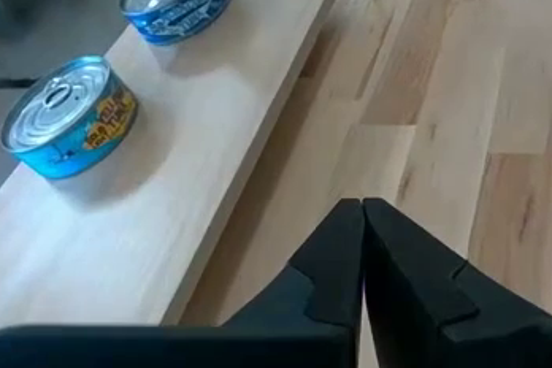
**Question:** Should the camera swing left or right to bring the can at pixel <70, 116> toward the centre of the view?
a) left
b) right
**Answer:** a

**Question:** To centre the can at pixel <70, 116> by trimming the frame, which side should I trim, right or left?
a) right
b) left
**Answer:** a

